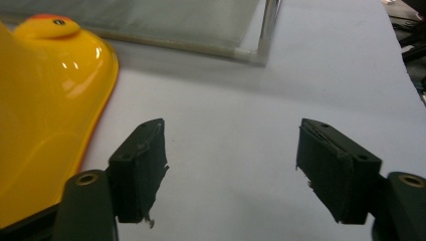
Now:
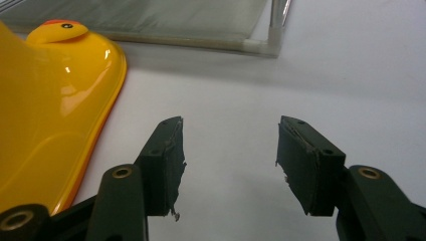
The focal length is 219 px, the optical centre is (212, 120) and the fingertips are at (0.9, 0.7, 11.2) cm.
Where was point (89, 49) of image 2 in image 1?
[81, 47]
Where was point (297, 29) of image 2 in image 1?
[283, 41]
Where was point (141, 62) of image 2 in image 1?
[132, 62]
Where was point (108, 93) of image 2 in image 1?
[100, 93]
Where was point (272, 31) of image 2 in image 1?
[262, 42]
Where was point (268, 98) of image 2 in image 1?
[258, 106]
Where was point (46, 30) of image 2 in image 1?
[37, 25]
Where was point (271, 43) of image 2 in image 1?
[260, 53]
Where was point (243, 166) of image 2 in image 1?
[234, 171]
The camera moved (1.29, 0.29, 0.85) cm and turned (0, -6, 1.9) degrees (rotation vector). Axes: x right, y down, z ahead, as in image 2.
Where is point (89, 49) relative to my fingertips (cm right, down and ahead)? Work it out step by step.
Same point in image 1: (81, 47)
Lens distortion: small
With the camera's turn undone = (81, 47) rotated by (0, 6, -1.9) degrees = (108, 55)
Shift in x = 108 - 89 = 19 px
Pixels from centre = 108 - 212 = -104 px
Depth = (focal length × move right - pixels from centre × move ahead) / shift = (219 × 1.29 - (-104) × 0.85) / 19 = (282.51 - (-88.4)) / 19 = 370.91 / 19 = 19.5 cm
Right of the camera = (x - centre x) × depth / focal length = (89 - 212) × 19.5 / 219 = -11.0 cm
Down from the camera = (y - centre y) × depth / focal length = (49 - 120) × 19.5 / 219 = -6.3 cm
From the fingertips = (right, down, depth) - fingertips = (-11.0, -6.3, 19.5) - (0.9, 0.7, 11.2) = (-11.9, -7.0, 8.3) cm
Between the fingers? no
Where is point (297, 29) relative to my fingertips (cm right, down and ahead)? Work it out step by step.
Same point in image 1: (283, 41)
Lens distortion: small, but there's too little parallax to triangulate reliably
Depth by eye ≈ 22.4 cm
Right of the camera = (x - centre x) × depth / focal length = (297 - 212) × 22.4 / 219 = 8.7 cm
Down from the camera = (y - centre y) × depth / focal length = (29 - 120) × 22.4 / 219 = -9.3 cm
From the fingertips = (right, down, depth) - fingertips = (8.7, -9.3, 22.4) - (0.9, 0.7, 11.2) = (7.8, -10.0, 11.2) cm
Between the fingers? no
